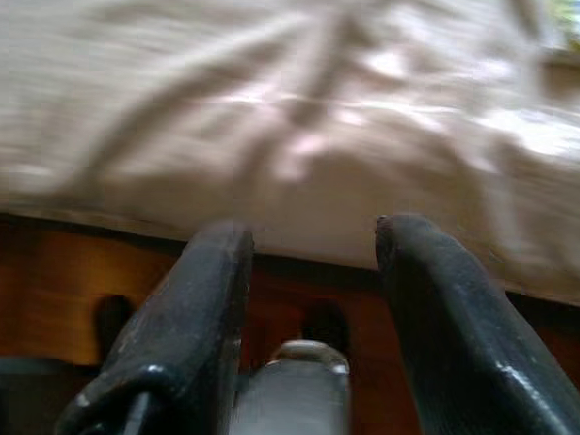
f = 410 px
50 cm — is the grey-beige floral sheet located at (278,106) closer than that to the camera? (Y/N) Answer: Y.
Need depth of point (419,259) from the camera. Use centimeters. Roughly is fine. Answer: Approximately 7 cm.
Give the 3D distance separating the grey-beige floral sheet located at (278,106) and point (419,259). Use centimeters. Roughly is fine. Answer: Approximately 19 cm.
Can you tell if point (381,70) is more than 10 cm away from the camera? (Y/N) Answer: Y.
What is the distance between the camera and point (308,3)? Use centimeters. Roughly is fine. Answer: Approximately 26 cm.
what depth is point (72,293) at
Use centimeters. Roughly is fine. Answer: Approximately 86 cm.
